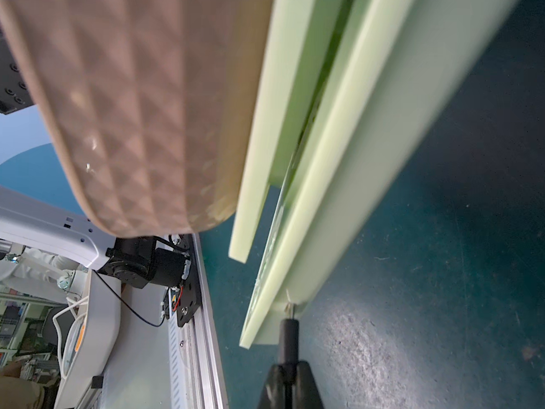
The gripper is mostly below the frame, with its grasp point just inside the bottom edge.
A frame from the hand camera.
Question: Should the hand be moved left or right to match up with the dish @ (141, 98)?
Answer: left

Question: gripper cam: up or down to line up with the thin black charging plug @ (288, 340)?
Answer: up

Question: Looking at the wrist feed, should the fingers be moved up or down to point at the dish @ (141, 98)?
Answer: up

